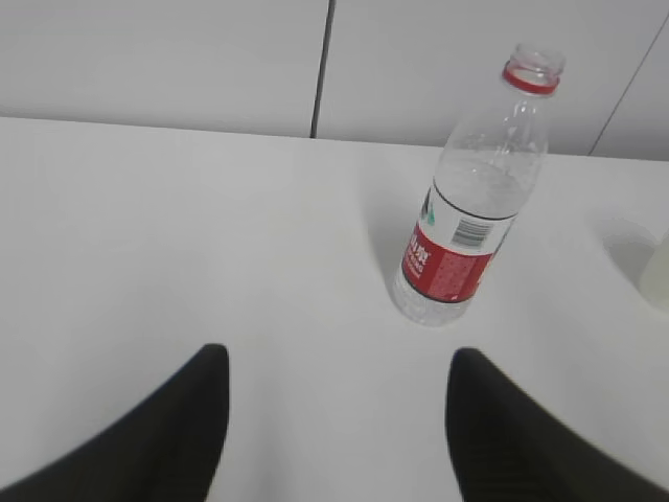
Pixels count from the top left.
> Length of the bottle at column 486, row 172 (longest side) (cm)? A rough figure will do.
approx. 21 centimeters
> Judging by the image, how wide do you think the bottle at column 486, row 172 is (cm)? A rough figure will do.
approx. 6 centimeters
